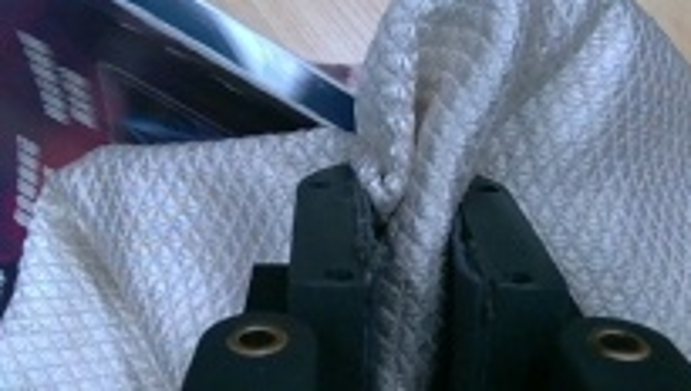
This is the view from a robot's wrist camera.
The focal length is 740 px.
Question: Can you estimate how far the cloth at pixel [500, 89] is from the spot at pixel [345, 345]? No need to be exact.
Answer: about 2 inches

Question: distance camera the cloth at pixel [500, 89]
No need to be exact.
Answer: about 4 inches

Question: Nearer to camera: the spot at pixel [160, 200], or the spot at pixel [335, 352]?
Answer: the spot at pixel [335, 352]

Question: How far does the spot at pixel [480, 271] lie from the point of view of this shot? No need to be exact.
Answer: about 3 inches

